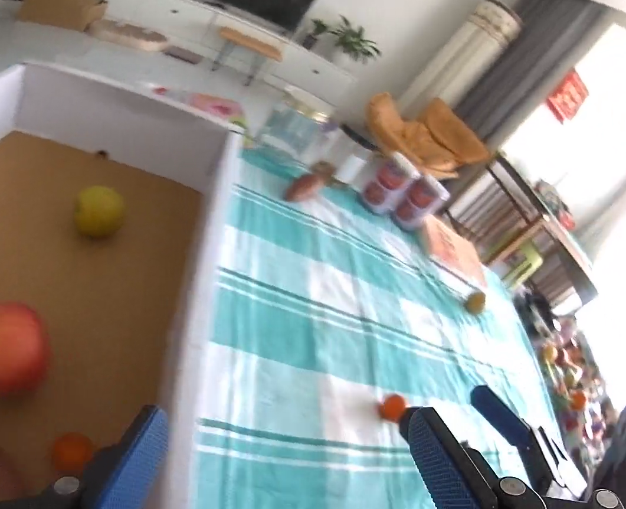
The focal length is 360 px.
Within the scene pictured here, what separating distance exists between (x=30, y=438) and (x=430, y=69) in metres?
3.164

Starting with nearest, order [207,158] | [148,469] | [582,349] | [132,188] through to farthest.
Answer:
1. [148,469]
2. [132,188]
3. [207,158]
4. [582,349]

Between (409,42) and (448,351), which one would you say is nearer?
(448,351)

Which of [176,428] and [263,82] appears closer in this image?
[176,428]

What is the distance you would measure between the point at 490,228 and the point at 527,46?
5.036ft

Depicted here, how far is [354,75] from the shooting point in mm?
2789

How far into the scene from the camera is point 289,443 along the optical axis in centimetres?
29.4

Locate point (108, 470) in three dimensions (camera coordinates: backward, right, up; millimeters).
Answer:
(-65, -49, -50)

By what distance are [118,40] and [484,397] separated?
2735mm

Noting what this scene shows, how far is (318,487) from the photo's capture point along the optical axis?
27.6 cm

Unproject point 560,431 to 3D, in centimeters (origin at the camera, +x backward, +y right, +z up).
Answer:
(-83.1, 78.1, -49.7)

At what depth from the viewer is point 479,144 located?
2308 mm

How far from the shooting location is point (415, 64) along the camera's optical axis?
9.032 feet

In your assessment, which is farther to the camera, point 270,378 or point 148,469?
point 270,378

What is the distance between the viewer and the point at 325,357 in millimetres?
390

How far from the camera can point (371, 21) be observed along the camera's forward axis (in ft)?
8.195

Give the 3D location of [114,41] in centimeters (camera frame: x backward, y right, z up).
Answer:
(-192.3, -128.9, 153.2)

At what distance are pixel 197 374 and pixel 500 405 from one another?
8.09 inches

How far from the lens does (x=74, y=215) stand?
0.295 meters

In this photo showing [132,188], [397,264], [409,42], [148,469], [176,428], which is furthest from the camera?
[409,42]

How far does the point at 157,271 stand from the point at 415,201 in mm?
547

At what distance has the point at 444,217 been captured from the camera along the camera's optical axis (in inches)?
104.35

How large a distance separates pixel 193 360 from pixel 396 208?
0.636 meters
